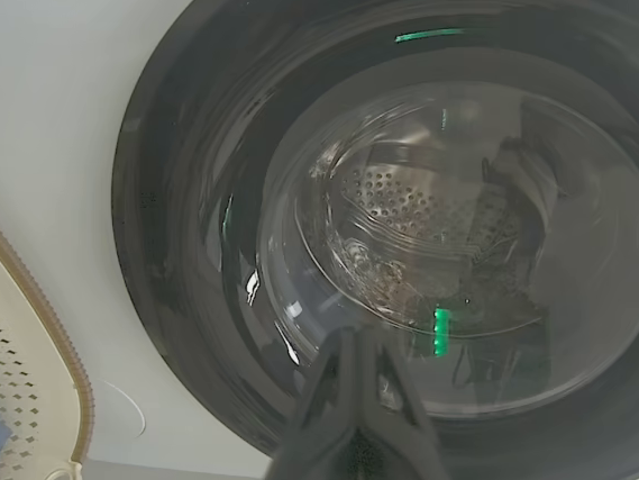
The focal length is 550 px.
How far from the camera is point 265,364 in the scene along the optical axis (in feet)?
1.556

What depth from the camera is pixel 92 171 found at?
16.66 inches

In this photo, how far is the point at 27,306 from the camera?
46.4cm

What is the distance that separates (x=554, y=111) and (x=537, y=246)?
0.390 feet

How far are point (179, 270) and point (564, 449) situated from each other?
346mm

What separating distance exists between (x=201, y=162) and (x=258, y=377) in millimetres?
197

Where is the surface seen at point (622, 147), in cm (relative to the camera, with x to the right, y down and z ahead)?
(19.5, -5.9, 34.4)

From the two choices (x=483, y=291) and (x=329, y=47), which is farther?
(x=483, y=291)

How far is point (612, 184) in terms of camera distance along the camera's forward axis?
366 millimetres

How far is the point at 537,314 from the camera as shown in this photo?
17.77 inches

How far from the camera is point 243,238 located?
42.1 cm

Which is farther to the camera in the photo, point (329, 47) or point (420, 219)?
point (420, 219)

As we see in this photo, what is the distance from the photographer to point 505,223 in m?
0.432

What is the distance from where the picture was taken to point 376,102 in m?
0.372

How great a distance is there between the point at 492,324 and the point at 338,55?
26.8cm

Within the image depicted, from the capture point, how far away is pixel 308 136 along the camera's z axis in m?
0.389

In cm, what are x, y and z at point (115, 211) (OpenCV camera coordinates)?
(-14.1, -1.9, 40.3)

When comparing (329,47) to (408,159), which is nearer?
(329,47)

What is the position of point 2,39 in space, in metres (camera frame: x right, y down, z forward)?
(-0.203, -0.129, 0.376)

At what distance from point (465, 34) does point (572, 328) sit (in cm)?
25.3

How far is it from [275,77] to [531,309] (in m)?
0.280
